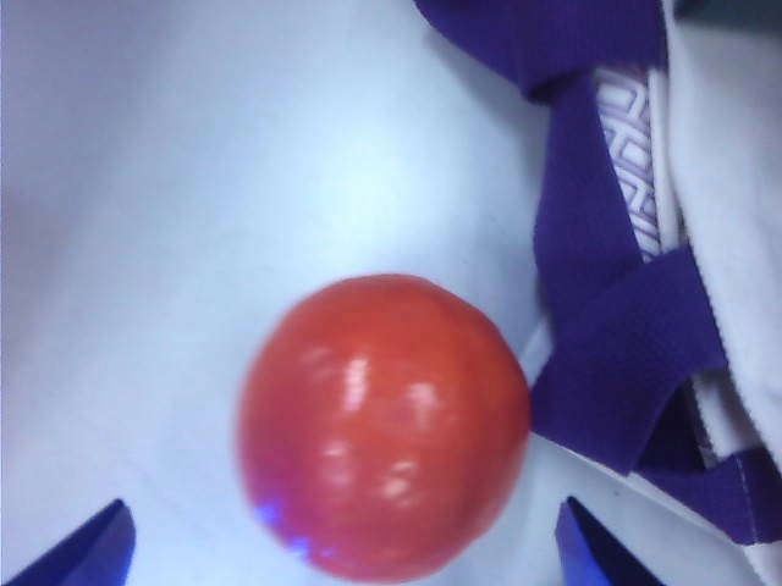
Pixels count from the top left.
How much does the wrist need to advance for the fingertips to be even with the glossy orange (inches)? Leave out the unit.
1.1
